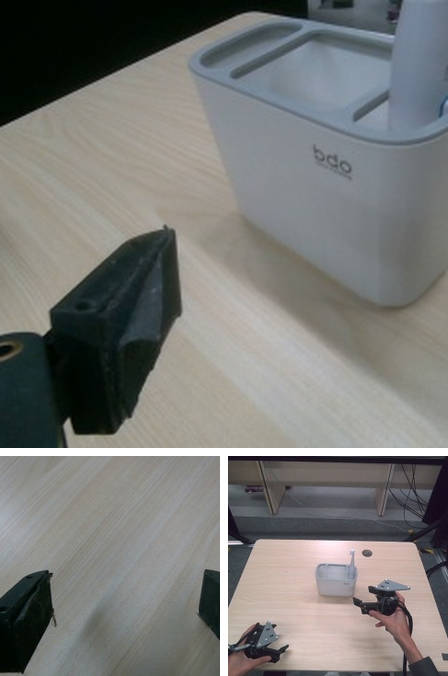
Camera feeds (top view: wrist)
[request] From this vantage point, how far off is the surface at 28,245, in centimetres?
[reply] Roughly 32.8 cm.
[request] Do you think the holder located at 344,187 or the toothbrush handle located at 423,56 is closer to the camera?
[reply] The toothbrush handle.
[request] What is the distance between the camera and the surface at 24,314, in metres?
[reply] Roughly 0.279 m.
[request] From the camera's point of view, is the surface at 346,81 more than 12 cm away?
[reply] Yes.
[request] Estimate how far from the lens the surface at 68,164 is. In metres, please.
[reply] Roughly 0.400 m.
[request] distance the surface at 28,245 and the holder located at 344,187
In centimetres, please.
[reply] Roughly 25.5 cm.
